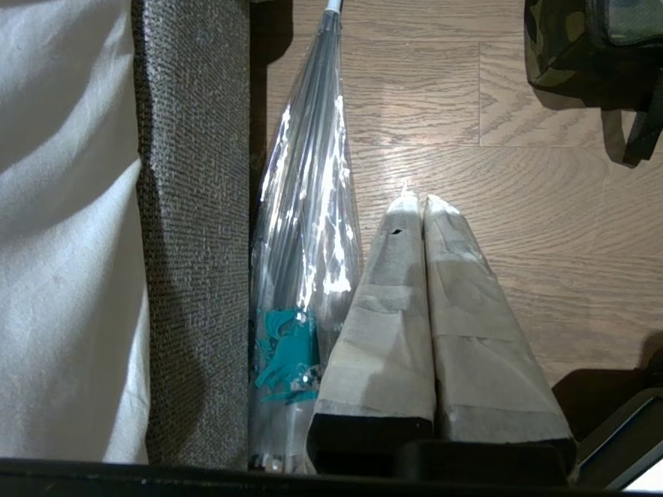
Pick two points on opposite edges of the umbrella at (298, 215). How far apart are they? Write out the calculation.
Physical size ≈ 11.2 cm
Endpoints: (258, 215), (356, 216)
Size in the image = √((356 − 258)² + (216 − 215)²) = 98 px
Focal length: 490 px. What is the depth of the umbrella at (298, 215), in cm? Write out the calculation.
Distance from the camera = focal length × physical size / size in the image = 490 × 11.2 / 98 = 56.0 cm
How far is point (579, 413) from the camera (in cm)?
58.8
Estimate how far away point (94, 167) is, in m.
0.230
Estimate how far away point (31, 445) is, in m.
0.172
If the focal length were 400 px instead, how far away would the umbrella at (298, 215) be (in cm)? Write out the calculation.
Distance from the camera = focal length × physical size / size in the image = 400 × 11.2 / 98 = 45.7 cm
